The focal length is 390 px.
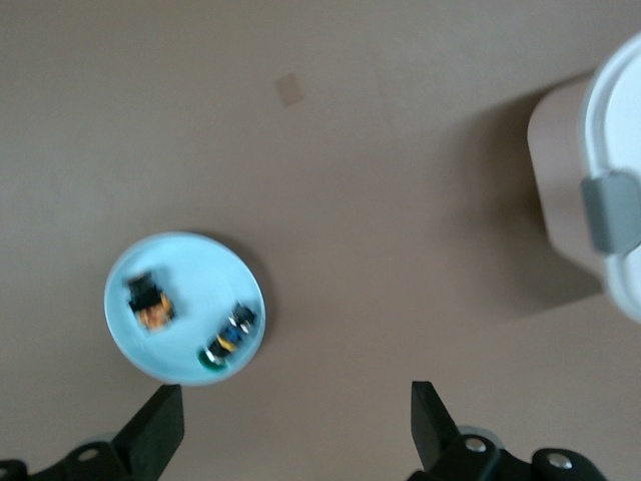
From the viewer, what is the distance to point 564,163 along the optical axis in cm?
33.7

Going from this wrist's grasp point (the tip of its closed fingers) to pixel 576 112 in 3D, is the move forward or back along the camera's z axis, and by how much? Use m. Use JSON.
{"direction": "forward", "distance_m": 0.131}

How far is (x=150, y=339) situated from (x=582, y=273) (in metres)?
0.529

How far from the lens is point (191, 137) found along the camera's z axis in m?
0.418

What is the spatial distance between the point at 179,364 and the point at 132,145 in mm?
261

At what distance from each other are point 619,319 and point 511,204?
210 millimetres

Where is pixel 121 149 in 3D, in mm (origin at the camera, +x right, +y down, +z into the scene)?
(-219, -103, 419)

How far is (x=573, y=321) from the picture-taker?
0.479 metres

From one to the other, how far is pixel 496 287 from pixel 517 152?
0.158 meters

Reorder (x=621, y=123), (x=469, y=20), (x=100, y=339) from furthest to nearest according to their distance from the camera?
(x=100, y=339) > (x=469, y=20) > (x=621, y=123)

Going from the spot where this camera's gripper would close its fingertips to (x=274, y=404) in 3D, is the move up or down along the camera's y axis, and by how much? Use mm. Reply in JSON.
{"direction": "down", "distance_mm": 143}

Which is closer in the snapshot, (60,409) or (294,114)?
(294,114)

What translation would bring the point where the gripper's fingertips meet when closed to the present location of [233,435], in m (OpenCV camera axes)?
(-0.108, 0.188, 0.343)

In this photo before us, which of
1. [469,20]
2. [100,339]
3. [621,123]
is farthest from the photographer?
[100,339]

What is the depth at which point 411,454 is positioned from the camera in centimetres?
52.0

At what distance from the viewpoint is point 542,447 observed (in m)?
0.522

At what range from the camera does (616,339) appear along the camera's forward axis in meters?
0.486

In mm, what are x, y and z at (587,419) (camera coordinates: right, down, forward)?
(352, 233, 513)

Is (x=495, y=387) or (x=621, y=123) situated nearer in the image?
(x=621, y=123)

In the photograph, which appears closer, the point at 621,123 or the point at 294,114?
the point at 621,123

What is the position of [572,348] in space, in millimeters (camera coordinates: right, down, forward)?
(315, 131, 488)

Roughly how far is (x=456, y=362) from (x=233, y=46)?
1.469 feet

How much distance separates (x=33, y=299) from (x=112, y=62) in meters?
0.289

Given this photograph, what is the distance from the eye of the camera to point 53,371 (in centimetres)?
48.0

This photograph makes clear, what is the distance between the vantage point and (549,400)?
50.5cm

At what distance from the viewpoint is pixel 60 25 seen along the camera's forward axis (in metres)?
0.389

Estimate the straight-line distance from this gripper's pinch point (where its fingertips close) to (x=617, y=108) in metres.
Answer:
0.295
